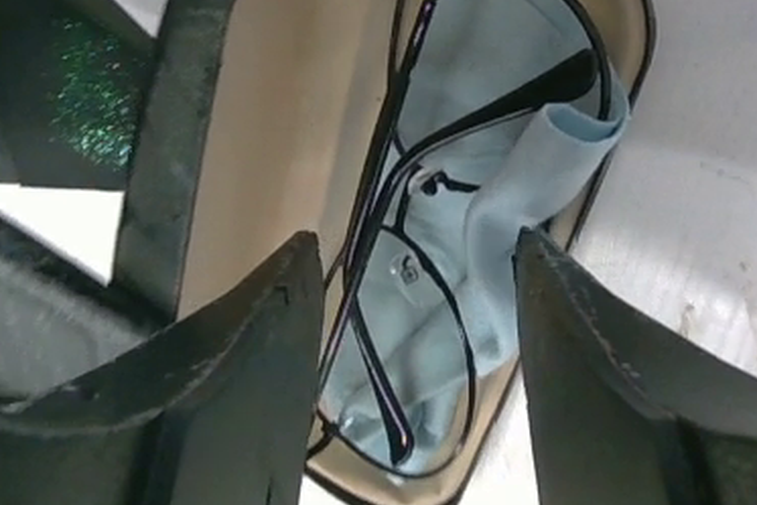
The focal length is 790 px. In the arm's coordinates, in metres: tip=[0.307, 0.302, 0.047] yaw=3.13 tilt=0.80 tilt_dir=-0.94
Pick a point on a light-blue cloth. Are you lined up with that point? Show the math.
Light-blue cloth: pixel (498, 31)
Where the gripper would land if it went straight down: (460, 223)
Error right in the picture ≈ 0.003 m
Error up in the picture ≈ 0.038 m
Picture right, in the arm's axes = (cos(yaw), sin(yaw)) = (cos(3.13), sin(3.13)) = (-1.000, 0.012)
Picture up, in the arm's axes = (-sin(yaw), cos(yaw)) = (-0.012, -1.000)
Move = error right × picture right + error up × picture up = 0.003 × (-1.000, 0.012) + 0.038 × (-0.012, -1.000) = (-0.003, -0.038) m
Goal = tip + move = (0.307, 0.302) + (-0.003, -0.038) = (0.304, 0.264) m
Distance to move = √((-0.003)² + (-0.038)²) = 0.038 m
Lined up (within 0.02 m)? 0.038 ≥ 0.02, so no
